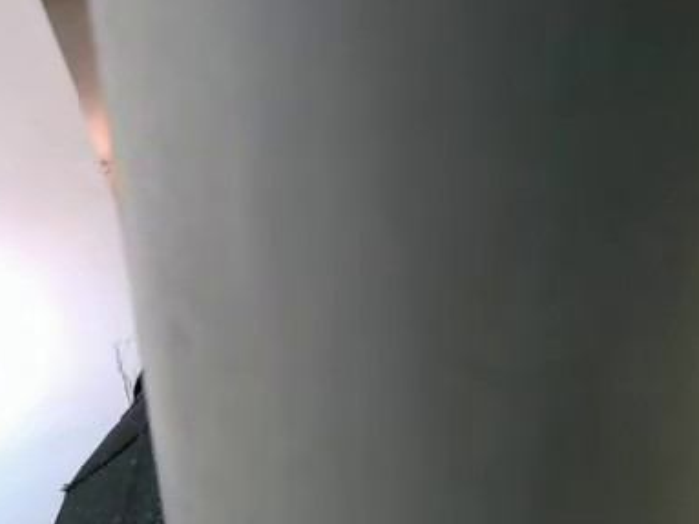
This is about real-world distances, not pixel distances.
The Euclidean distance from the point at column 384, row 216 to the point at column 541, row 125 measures 1 cm.
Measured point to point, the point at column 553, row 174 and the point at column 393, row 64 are 1 cm apart.
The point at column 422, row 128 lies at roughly 4 cm from the camera.
